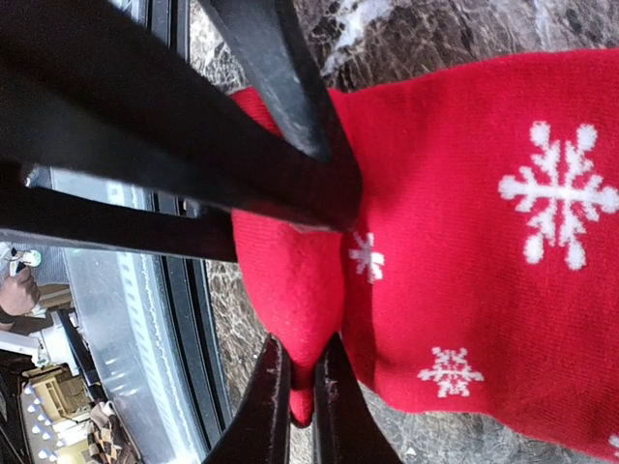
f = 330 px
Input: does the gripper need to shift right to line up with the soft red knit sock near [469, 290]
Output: Yes
